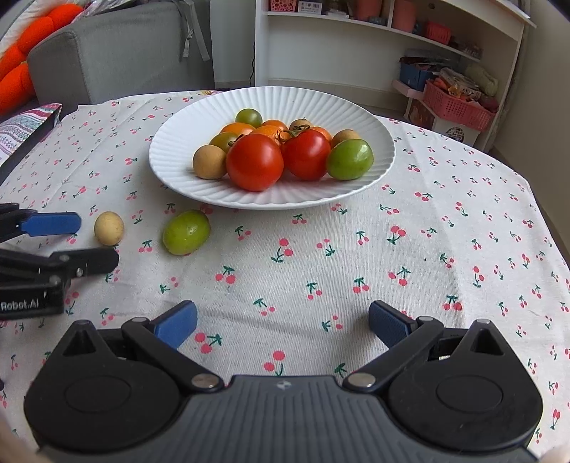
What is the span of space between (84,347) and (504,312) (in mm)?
248

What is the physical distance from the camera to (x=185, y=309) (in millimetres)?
116

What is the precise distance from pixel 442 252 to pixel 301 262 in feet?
0.361

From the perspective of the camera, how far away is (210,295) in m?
0.156

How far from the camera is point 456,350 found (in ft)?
0.199

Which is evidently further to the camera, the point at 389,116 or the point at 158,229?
the point at 389,116

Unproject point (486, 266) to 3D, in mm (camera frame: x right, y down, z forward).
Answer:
(167, 20, 168)

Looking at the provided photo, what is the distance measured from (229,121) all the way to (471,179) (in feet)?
0.922

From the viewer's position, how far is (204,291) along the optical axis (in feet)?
0.515

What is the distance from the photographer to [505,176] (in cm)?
25.9

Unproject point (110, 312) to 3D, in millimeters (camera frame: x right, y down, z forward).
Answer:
(-111, 45, 141)

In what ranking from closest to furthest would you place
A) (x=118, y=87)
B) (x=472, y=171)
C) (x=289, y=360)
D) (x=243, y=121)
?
(x=289, y=360), (x=243, y=121), (x=472, y=171), (x=118, y=87)

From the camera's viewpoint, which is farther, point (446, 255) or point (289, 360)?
point (446, 255)

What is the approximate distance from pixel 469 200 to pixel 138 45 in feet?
2.350

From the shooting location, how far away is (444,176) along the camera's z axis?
24.4 cm

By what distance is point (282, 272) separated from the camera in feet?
0.546

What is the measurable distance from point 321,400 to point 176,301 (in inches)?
4.99

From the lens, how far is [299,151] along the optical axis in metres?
0.177

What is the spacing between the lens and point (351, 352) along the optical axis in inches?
5.27

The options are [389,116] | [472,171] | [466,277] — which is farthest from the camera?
[389,116]

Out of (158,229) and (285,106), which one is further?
(285,106)

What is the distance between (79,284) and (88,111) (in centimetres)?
38.1

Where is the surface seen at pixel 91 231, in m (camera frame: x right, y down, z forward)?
(-0.162, -0.009, 0.182)
